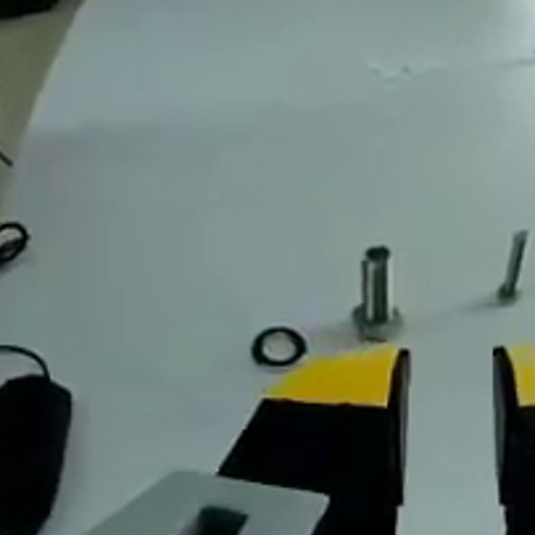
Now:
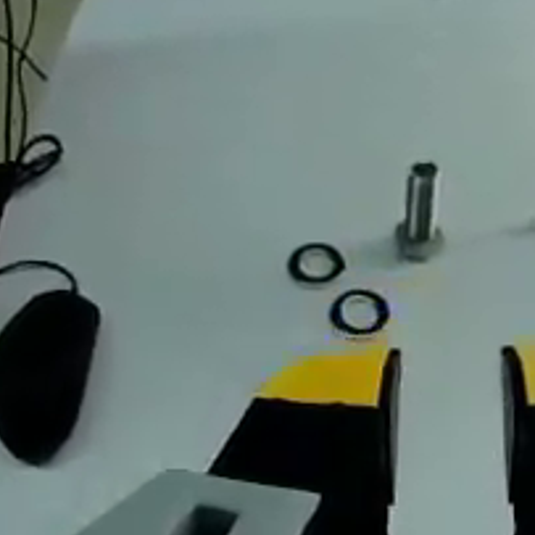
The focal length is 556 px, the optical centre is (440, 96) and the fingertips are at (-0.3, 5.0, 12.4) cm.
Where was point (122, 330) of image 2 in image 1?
[95, 415]
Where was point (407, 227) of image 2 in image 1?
[364, 310]
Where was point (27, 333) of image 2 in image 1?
[2, 416]
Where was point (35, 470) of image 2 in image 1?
out of view
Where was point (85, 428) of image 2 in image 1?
[64, 508]
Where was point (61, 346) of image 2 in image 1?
[36, 431]
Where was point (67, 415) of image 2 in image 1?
[45, 496]
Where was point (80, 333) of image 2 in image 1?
[54, 418]
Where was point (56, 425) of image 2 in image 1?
[35, 506]
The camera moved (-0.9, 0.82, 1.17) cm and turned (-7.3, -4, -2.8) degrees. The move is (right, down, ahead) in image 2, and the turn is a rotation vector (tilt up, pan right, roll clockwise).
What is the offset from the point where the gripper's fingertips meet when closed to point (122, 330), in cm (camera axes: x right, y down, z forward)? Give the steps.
Same point in image 1: (95, 415)
Lens distortion: too large to triangulate
Estimated depth ≈ 27.3 cm
Right of the camera ≈ -19.2 cm
Down from the camera ≈ 14.1 cm
From the fingertips = (right, down, depth) - fingertips = (-19.2, 14.1, 27.3) - (-0.3, 5.0, 12.4) = (-18.9, 9.1, 14.9) cm
Between the fingers? no
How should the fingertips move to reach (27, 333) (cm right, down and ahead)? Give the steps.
Same point in image 1: (2, 416)
Lens distortion: too large to triangulate
Estimated depth ≈ 23.0 cm
Right of the camera ≈ -23.6 cm
Down from the camera ≈ 13.5 cm
From the fingertips = (right, down, depth) - fingertips = (-23.6, 13.5, 23.0) - (-0.3, 5.0, 12.4) = (-23.3, 8.5, 10.6) cm
Between the fingers? no
